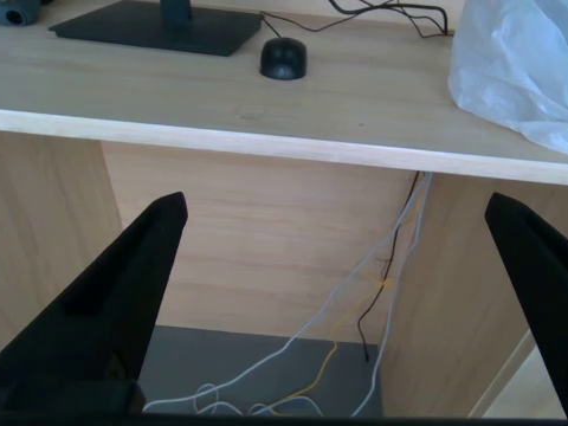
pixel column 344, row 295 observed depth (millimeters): 1065
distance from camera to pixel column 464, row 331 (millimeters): 601
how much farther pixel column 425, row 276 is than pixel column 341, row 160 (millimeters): 483
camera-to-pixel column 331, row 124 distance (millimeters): 326
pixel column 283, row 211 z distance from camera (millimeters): 928
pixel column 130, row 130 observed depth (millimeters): 311
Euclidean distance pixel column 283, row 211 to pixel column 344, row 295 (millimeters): 319
